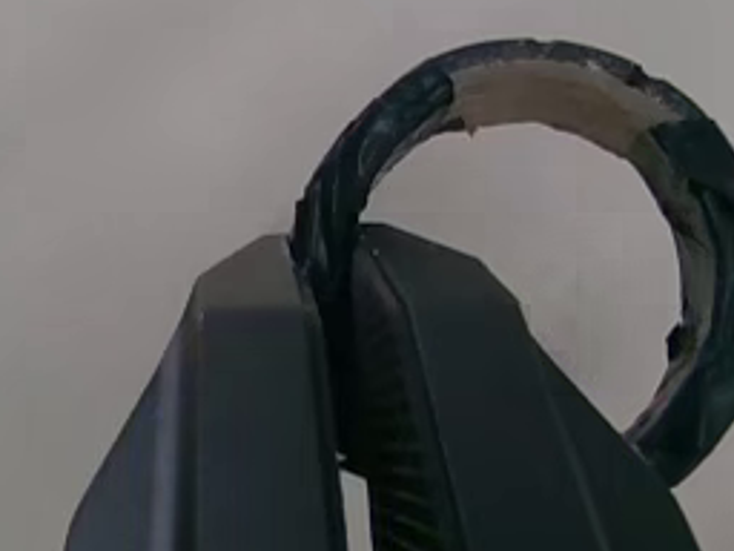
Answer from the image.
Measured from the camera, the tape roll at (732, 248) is 9.1 centimeters away.
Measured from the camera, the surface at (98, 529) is 6.7 centimeters away.
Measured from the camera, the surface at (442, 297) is 8.0 centimeters away.
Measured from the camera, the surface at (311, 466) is 6.6 centimeters away.
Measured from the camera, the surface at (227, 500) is 6.3 centimeters away.
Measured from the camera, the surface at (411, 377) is 7.3 centimeters away.
